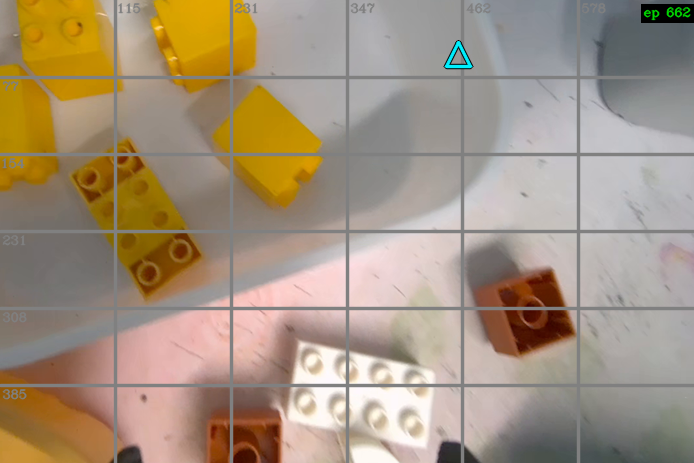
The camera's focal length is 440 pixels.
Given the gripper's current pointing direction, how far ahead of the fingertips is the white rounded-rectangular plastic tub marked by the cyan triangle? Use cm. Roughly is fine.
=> Still 14 cm.
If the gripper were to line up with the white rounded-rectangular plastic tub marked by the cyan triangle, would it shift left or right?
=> From what I can see, right.
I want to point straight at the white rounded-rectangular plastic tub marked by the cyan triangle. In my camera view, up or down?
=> Go up.
